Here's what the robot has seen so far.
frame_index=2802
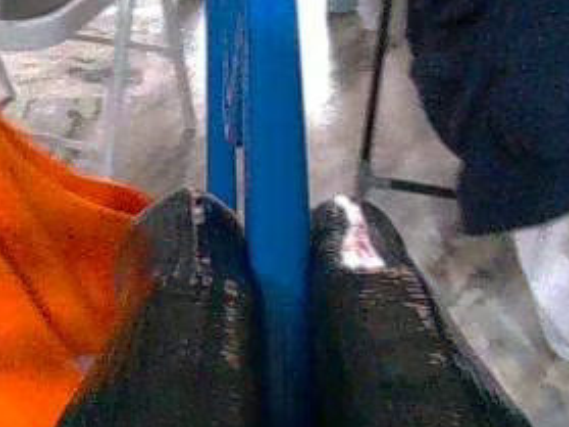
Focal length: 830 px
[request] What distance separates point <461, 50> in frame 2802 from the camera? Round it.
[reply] Around 0.74 meters
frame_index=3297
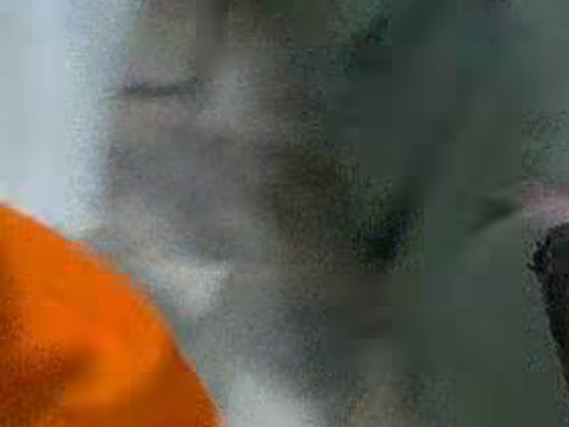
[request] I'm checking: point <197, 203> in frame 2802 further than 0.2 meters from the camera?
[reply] No
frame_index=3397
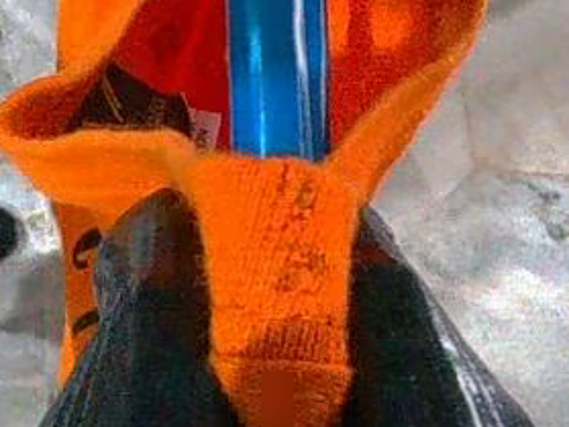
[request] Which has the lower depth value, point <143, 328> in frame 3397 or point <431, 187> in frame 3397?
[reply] Point <143, 328> in frame 3397
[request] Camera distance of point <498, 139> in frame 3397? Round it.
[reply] Around 0.99 meters
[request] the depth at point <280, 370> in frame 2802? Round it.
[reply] Around 0.07 meters
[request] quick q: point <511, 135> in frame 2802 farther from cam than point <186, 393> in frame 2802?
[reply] Yes
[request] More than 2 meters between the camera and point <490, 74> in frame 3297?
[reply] No
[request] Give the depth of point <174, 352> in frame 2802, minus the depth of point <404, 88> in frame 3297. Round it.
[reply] -0.97 meters
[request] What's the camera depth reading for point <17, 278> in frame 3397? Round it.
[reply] Around 0.80 meters
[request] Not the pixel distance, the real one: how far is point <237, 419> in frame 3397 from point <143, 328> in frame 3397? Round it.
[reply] Around 0.01 meters
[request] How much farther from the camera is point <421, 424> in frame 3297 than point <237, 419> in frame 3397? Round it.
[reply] 0.88 meters
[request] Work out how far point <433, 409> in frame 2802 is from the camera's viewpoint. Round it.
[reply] Around 0.06 meters
